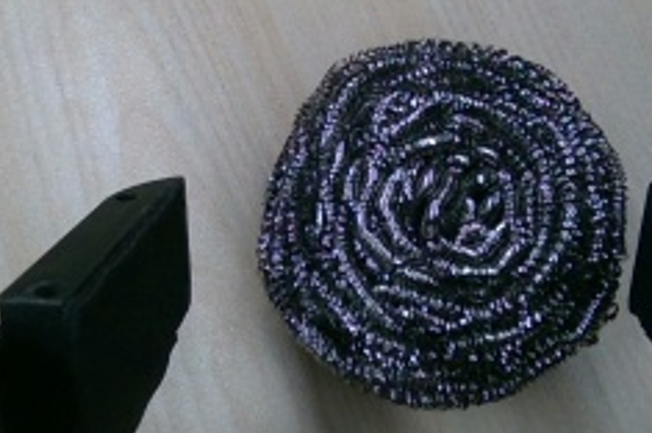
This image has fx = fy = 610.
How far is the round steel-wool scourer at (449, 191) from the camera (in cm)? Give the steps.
Actual size ~ 5.9 cm
Edge pixels: (416, 406), (472, 44)
Size in pixels = sqrt((472 - 416)**2 + (406 - 44)**2) = 366 px
Distance from the camera = focal length * actual size / size in pixels = 610 * 5.9 / 366 = 9.8 cm
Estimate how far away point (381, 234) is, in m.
0.091
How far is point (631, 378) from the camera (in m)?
0.122
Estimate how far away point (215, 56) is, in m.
0.134
